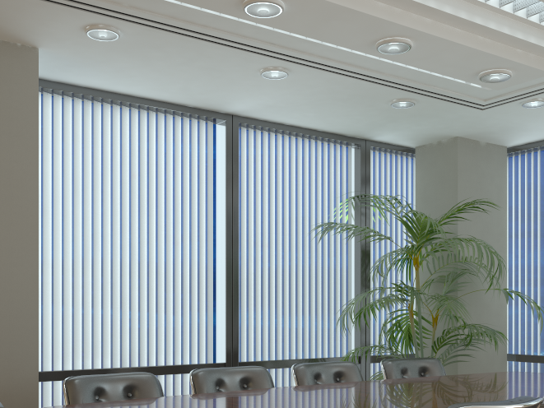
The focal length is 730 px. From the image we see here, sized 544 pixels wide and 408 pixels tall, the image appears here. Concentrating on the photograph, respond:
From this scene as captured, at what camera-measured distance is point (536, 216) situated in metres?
7.82

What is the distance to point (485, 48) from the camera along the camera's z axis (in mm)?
4654

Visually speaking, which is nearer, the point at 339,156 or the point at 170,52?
the point at 170,52

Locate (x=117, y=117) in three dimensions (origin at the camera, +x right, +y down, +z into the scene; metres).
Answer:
(-1.29, -0.71, 6.29)

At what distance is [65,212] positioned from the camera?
19.4ft

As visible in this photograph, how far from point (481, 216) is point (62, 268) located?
4279 millimetres

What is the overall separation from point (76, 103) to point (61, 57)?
76 cm

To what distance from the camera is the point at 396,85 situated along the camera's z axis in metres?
5.90

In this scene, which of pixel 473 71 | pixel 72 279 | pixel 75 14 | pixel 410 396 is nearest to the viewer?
pixel 410 396

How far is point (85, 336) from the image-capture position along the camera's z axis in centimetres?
586

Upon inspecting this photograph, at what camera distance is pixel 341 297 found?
7.49m

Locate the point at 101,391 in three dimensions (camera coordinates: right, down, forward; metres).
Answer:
(-1.04, 1.14, 4.35)

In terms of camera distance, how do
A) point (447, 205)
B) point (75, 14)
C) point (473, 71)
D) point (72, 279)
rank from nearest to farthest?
point (75, 14), point (473, 71), point (72, 279), point (447, 205)

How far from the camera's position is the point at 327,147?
7613mm

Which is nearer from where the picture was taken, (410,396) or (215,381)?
(410,396)

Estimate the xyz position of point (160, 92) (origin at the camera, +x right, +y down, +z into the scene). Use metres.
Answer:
(-0.91, -0.90, 6.17)

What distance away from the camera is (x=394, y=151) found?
7988 mm

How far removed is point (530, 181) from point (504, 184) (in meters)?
0.29

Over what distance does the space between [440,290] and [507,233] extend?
1.17 metres

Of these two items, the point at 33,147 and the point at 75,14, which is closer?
the point at 75,14

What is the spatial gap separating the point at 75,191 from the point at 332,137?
2.71 metres

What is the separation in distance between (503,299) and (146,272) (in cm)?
390

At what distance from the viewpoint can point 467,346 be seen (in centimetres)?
662
